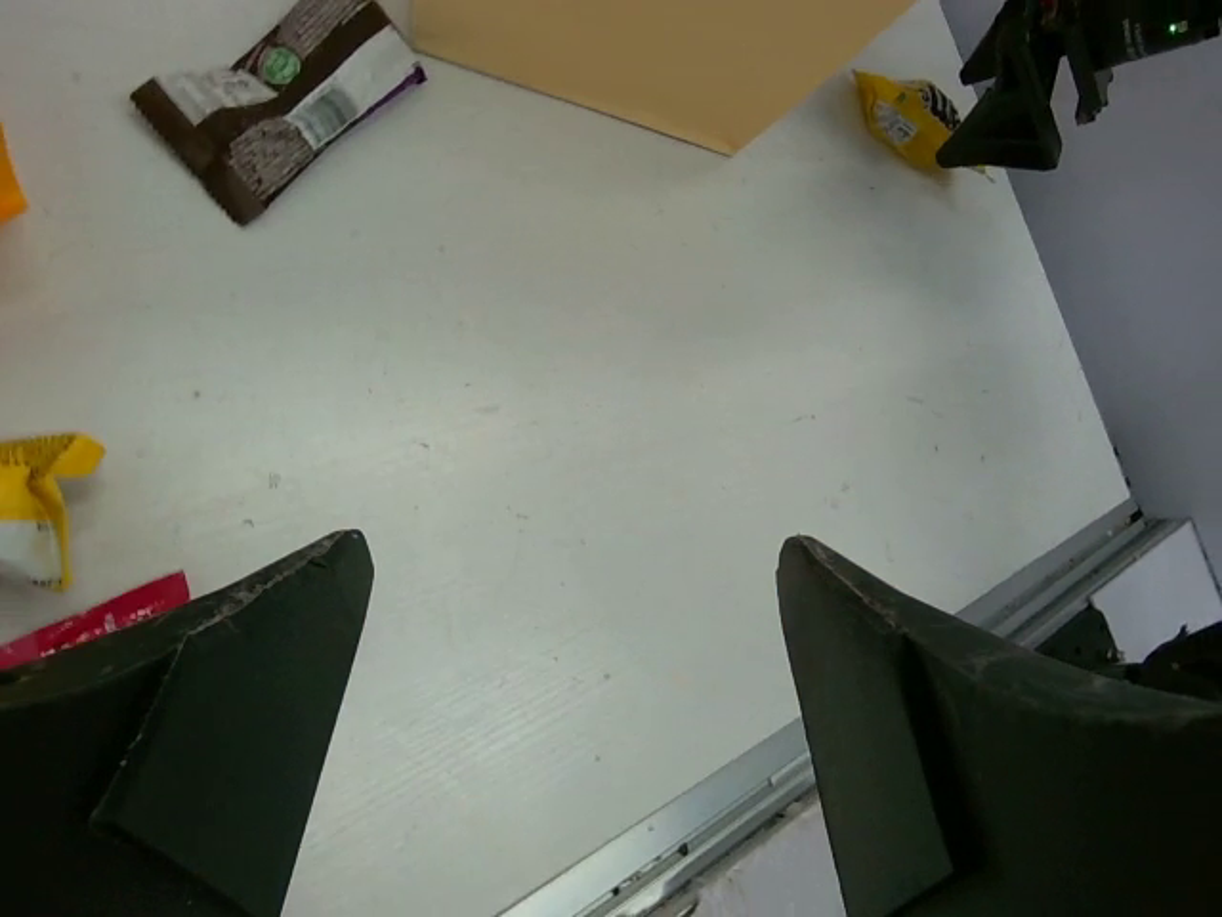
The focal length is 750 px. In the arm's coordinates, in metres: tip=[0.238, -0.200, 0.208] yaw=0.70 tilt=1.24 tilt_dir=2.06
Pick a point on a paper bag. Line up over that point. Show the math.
Paper bag: at (701, 71)
Going straight down, the gripper lands at: (344, 621)
Offset right in the picture ≈ 0.143 m
Offset up in the picture ≈ 0.295 m
Picture right, in the arm's axes = (cos(yaw), sin(yaw)) = (cos(0.70), sin(0.70)) = (0.765, 0.644)
Picture up, in the arm's axes = (-sin(yaw), cos(yaw)) = (-0.644, 0.765)
Move = offset right × picture right + offset up × picture up = 0.143 × (0.765, 0.644) + 0.295 × (-0.644, 0.765) = (-0.081, 0.318) m
New position = tip + move = (0.238, -0.200) + (-0.081, 0.318) = (0.157, 0.118) m
Length of the move = √((-0.081)² + 0.318²) = 0.328 m
Lined up before moving (within 0.02 m)? 0.328 ≥ 0.02, so no
